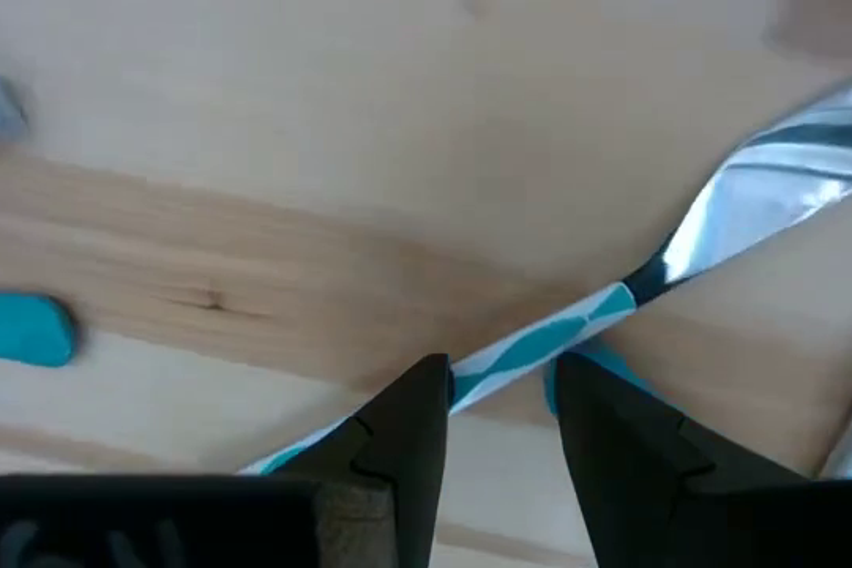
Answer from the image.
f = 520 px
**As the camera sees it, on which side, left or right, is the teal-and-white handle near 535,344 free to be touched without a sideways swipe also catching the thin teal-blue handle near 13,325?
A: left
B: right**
B

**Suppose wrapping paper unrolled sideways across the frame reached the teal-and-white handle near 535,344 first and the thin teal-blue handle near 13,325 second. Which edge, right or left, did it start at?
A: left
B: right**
B

